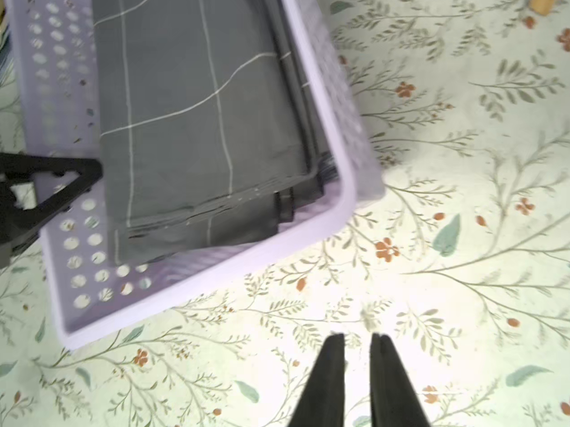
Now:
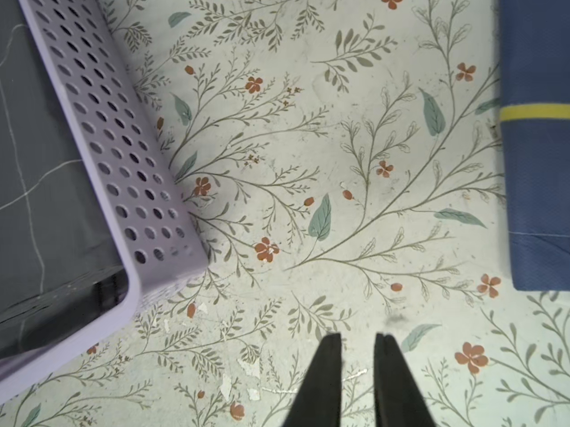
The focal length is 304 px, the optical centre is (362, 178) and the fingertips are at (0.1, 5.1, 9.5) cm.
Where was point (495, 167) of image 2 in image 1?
out of view
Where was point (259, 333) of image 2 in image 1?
[364, 325]
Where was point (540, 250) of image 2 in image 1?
out of view
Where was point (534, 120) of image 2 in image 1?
out of view
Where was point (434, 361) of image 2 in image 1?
[538, 404]
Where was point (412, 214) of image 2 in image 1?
[545, 257]
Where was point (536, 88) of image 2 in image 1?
out of view
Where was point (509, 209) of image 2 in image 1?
out of view
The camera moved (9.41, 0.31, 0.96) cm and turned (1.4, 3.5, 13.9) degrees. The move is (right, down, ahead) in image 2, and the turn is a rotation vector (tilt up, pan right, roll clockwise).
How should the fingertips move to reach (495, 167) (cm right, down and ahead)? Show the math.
Same point in image 1: out of view, so can't triangulate
Depth by eye: about 21.4 cm
Right of the camera = (x - centre x) * depth / focal length = (495 - 362) * 21.4 / 304 = 9.4 cm
Down from the camera = (y - centre y) * depth / focal length = (167 - 178) * 21.4 / 304 = -0.8 cm
From the fingertips = (right, down, depth) - fingertips = (9.4, -0.8, 21.4) - (0.1, 5.1, 9.5) = (9.3, -5.9, 11.9) cm
Would closing now pinch that exact spot? no
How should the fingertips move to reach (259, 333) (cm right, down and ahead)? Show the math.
Same point in image 1: (364, 325)
Lens distortion: small
Without the rotation = (364, 325) rotated by (-1.4, -3.5, -13.9) degrees = (382, 331)
Disparity in x = 382 - 259 = 123 px
Pixels from centre = 382 - 362 = 20 px
Depth = (focal length * move right - pixels from centre * move ahead) / disparity = (304 * 9.41 - 20 * 0.96) / 123 = (2860.64 - 19.2) / 123 = 2841.44 / 123 = 23.1 cm
Right of the camera: about -7.8 cm
Down from the camera: about 11.0 cm
From the fingertips = (right, down, depth) - fingertips = (-7.8, 11.0, 23.1) - (0.1, 5.1, 9.5) = (-7.9, 5.9, 13.6) cm
Would closing now pinch that exact spot? no
